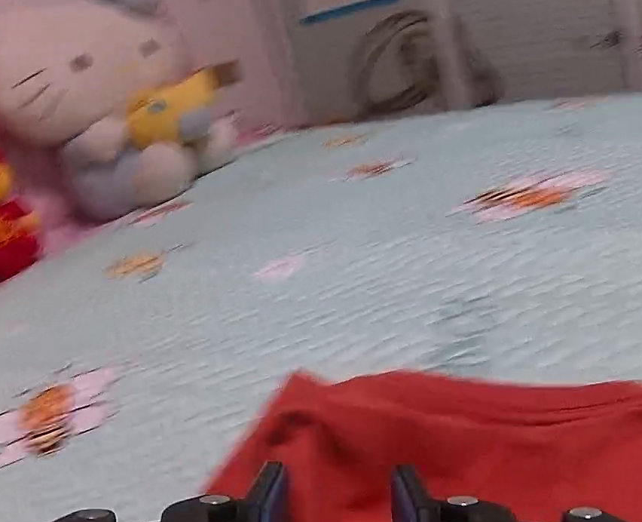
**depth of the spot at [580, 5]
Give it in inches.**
65.9

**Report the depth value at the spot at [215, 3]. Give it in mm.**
2204

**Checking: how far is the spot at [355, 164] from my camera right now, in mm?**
948

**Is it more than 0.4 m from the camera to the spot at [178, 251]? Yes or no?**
yes

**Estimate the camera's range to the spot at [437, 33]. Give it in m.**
1.940

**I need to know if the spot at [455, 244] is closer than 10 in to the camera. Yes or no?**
no

